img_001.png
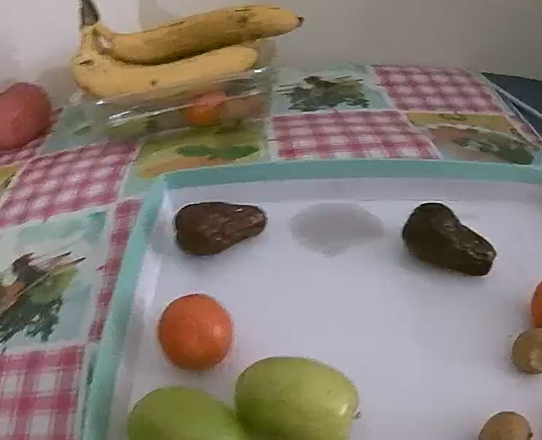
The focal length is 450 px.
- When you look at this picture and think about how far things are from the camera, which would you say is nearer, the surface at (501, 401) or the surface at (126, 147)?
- the surface at (501, 401)
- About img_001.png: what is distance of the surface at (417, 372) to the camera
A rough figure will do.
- around 0.20 meters
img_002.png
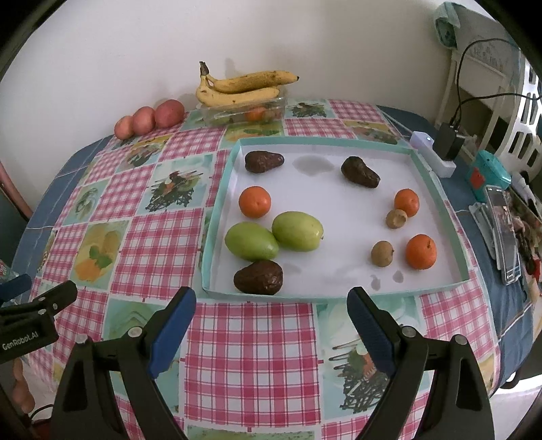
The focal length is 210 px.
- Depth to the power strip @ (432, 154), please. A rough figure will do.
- around 0.28 meters
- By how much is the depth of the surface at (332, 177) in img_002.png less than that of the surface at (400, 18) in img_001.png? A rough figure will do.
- 0.21 meters
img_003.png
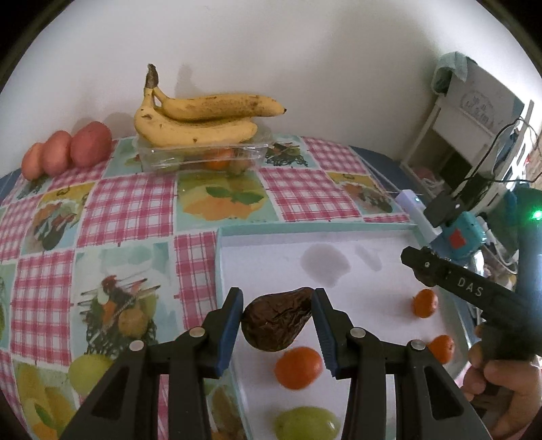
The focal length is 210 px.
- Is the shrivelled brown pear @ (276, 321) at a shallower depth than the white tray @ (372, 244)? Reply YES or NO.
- YES
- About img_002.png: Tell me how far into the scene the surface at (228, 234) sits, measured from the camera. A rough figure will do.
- around 0.20 meters
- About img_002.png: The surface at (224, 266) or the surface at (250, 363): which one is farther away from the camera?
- the surface at (224, 266)
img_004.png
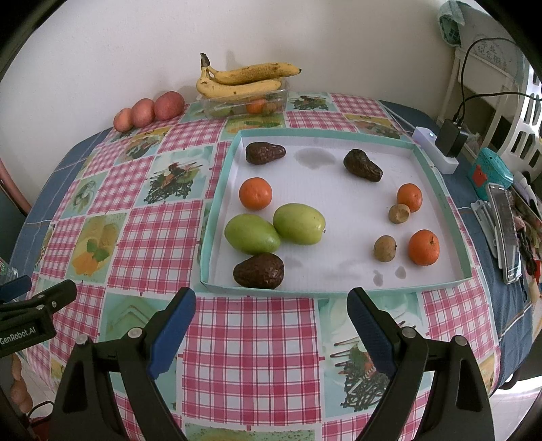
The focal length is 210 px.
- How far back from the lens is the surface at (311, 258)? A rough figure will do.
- around 0.20 meters
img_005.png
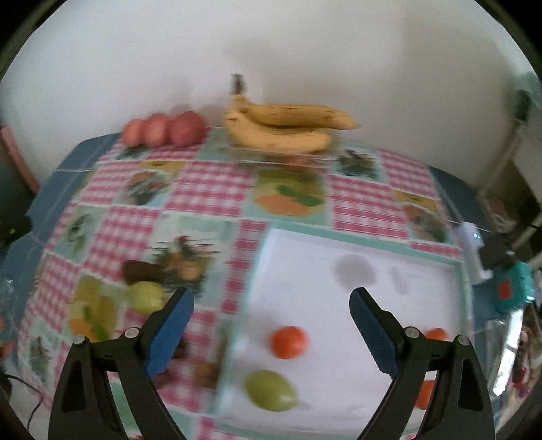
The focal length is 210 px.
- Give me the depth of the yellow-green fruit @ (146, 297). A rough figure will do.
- around 0.18 meters
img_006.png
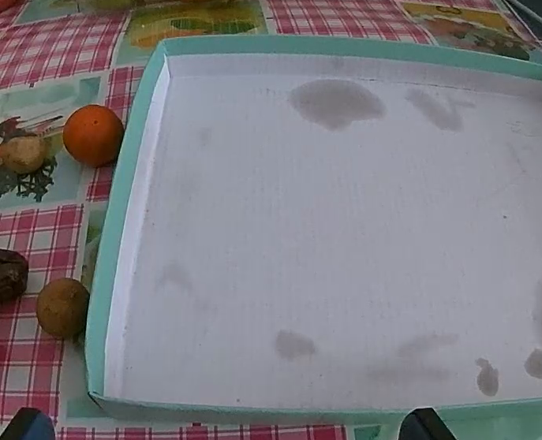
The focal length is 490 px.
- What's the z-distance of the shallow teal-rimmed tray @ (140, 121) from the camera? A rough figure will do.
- around 0.26 meters
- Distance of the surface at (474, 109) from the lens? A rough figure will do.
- around 0.31 meters
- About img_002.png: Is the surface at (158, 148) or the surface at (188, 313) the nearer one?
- the surface at (188, 313)
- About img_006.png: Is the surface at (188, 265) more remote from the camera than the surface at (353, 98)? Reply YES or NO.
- NO
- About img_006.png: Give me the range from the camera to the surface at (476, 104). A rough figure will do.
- around 0.31 meters
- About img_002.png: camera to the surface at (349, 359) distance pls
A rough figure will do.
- around 0.15 meters
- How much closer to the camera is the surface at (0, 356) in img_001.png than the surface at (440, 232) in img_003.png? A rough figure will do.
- 0.08 meters
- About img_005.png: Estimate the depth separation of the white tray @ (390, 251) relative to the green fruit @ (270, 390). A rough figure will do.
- around 0.09 meters
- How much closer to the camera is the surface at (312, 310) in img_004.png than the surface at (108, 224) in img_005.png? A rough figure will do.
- 0.09 meters
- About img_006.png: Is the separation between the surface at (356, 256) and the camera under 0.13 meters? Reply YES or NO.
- NO
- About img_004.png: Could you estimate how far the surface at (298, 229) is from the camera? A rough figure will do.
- around 0.19 meters
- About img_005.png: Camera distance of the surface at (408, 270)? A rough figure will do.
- around 0.23 meters
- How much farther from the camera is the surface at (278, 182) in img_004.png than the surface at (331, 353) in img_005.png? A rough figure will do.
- 0.07 meters
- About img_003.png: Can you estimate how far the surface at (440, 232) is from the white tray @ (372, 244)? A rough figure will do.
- around 0.20 meters
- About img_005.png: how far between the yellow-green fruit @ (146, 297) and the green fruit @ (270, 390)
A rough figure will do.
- around 0.15 meters
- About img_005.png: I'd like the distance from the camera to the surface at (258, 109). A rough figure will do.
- around 0.28 meters
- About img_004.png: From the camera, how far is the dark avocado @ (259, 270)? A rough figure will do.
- around 0.17 meters
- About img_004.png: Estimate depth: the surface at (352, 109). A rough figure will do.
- around 0.39 meters
